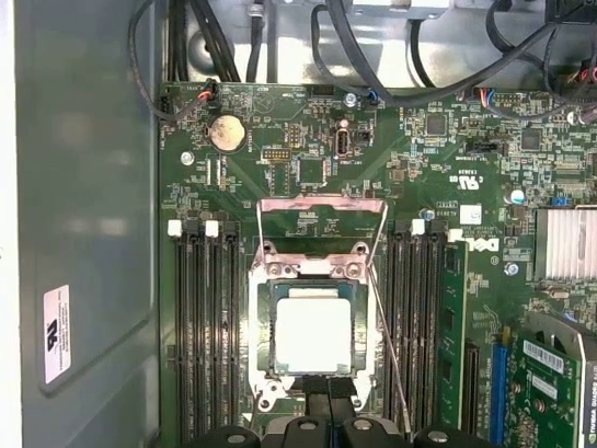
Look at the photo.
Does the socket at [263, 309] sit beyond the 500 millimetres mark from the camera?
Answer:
no
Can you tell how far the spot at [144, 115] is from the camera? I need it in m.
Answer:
around 0.236 metres
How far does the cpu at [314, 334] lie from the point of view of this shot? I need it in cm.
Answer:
around 25.4 centimetres
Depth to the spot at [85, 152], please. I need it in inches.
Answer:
around 6.7 inches
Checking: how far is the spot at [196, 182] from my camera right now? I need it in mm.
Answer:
around 257 millimetres
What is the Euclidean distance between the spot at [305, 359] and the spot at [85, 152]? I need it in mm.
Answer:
around 163 millimetres
